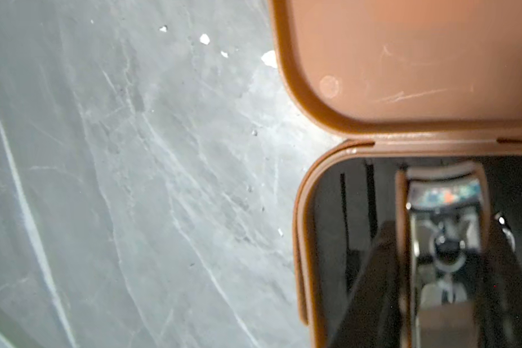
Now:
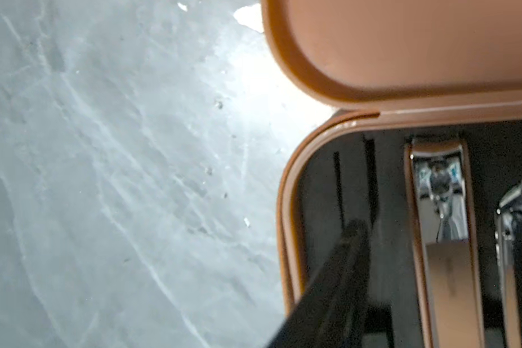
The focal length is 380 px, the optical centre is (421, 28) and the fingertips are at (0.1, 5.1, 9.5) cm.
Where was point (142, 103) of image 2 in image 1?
[198, 134]
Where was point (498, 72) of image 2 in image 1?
[475, 110]
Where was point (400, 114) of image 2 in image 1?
[391, 145]
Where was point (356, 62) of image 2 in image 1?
[354, 91]
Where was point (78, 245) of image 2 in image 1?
[157, 252]
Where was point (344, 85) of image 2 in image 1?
[346, 112]
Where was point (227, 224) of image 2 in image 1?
[265, 234]
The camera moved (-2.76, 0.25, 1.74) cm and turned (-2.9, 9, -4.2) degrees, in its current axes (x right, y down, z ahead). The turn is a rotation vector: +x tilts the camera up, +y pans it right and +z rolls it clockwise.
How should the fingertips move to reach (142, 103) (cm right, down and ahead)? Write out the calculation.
Match in image 1: (198, 134)
Lens distortion: small
Without the rotation = (198, 134) rotated by (2.9, -9, 4.2) degrees = (105, 104)
Parallax in x = 105 - 142 = -37 px
Pixels from centre = 105 - 421 = -316 px
Depth = (focal length × move right - pixels from centre × move ahead) / parallax = (380 × (-2.76) - (-316) × 1.74) / (-37) = (-1048.8 - (-549.84)) / (-37) = -498.96 / (-37) = 13.5 cm
Right of the camera ≈ -10.0 cm
Down from the camera ≈ 2.5 cm
Offset = (right, down, depth) - fingertips = (-10.0, 2.5, 13.5) - (0.1, 5.1, 9.5) = (-10.1, -2.6, 4.0) cm
Between the fingers? no
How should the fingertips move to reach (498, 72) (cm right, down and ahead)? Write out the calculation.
Match in image 1: (475, 110)
Lens distortion: small
Without the rotation = (475, 110) rotated by (2.9, -9, 4.2) degrees = (409, 91)
Parallax in x = 409 - 498 = -89 px
Pixels from centre = 409 - 421 = -12 px
Depth = (focal length × move right - pixels from centre × move ahead) / parallax = (380 × (-2.76) - (-12) × 1.74) / (-89) = (-1048.8 - (-20.88)) / (-89) = -1027.92 / (-89) = 11.5 cm
Right of the camera ≈ 2.3 cm
Down from the camera ≈ 1.2 cm
Offset = (right, down, depth) - fingertips = (2.3, 1.2, 11.5) - (0.1, 5.1, 9.5) = (2.2, -3.9, 2.0) cm
Between the fingers? no
